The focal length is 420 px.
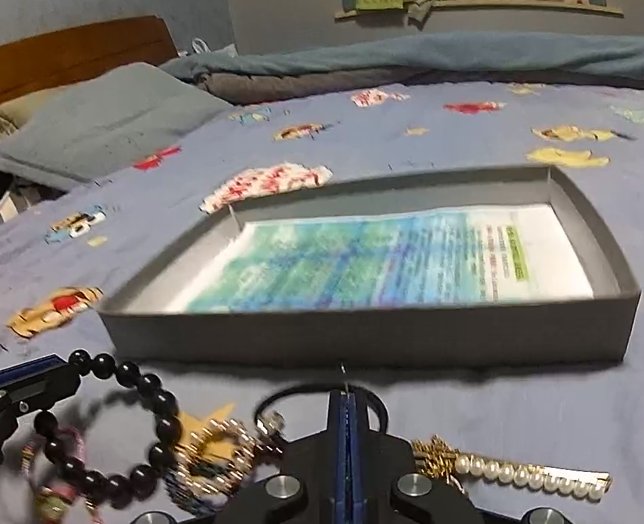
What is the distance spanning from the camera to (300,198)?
1.215ft

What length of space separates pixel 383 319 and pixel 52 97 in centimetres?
126.0

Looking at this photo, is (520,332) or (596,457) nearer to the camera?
(596,457)

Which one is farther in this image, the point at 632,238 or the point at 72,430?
the point at 632,238

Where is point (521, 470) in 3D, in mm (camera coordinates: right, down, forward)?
(70, 72, 121)

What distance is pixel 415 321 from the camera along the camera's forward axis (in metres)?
0.167

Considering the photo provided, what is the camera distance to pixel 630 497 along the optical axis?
0.316ft

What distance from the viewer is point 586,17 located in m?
1.639

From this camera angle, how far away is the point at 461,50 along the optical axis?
106.0 cm

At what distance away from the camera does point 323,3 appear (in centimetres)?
209.8

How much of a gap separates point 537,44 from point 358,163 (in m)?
0.888

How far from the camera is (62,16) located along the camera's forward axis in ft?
3.877

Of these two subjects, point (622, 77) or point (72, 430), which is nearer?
point (72, 430)

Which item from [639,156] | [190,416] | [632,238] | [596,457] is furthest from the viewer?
[639,156]

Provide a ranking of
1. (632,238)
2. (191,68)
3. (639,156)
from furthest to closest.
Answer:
(191,68) → (639,156) → (632,238)

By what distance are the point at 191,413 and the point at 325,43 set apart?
245.3 centimetres

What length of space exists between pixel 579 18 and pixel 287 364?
8.081 ft

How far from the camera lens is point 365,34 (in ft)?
6.996

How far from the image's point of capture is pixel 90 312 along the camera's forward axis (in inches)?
12.39

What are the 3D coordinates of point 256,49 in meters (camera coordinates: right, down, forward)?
(-0.423, -1.343, 2.366)

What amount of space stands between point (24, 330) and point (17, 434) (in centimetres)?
14.6

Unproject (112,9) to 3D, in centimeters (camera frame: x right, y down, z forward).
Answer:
(-92.2, -112.8, 141.5)

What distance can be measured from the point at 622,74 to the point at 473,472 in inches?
47.82
